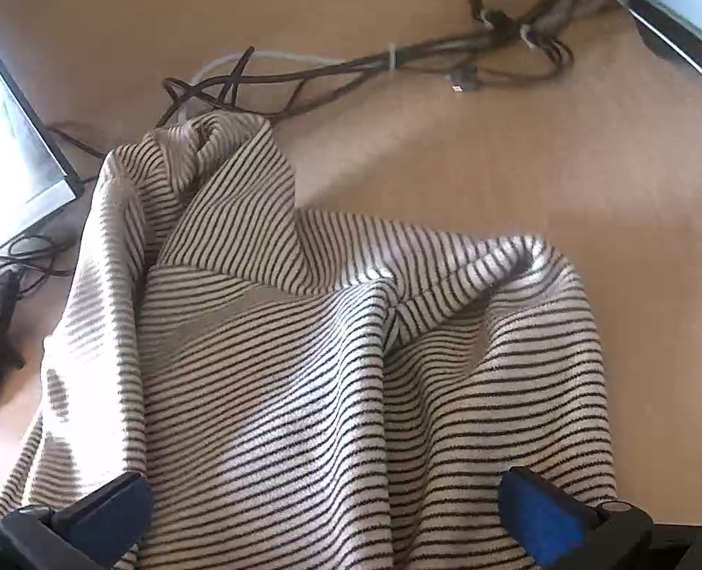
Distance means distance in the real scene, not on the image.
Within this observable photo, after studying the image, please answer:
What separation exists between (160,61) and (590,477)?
1.621ft

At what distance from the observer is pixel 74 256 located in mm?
506

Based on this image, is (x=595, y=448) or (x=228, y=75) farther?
(x=228, y=75)

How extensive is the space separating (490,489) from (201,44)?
454mm

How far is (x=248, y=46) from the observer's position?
1.483 feet

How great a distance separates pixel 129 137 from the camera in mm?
533

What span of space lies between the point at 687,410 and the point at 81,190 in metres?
0.347

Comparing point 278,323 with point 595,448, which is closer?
point 595,448

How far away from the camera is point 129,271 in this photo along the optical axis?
0.841 feet

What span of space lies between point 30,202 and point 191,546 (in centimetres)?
27.9

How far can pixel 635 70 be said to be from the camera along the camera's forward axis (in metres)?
0.294

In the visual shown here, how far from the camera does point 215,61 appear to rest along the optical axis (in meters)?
0.423

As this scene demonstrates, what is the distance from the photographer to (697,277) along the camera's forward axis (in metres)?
0.182

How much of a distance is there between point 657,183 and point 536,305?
10.6 cm

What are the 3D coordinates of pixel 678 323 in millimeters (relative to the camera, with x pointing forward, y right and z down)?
(173, 121, 11)

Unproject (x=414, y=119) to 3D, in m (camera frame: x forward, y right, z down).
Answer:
(0.367, 0.045, -0.117)

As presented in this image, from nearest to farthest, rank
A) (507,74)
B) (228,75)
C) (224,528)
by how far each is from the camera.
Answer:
1. (224,528)
2. (507,74)
3. (228,75)

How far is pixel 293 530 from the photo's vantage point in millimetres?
162

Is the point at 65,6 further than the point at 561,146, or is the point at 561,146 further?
the point at 65,6

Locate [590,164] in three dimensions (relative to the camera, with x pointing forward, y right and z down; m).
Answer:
(0.255, 0.123, -0.064)

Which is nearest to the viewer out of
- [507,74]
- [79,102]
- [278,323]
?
[278,323]

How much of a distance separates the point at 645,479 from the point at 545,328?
5.9 cm

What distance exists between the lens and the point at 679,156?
230mm
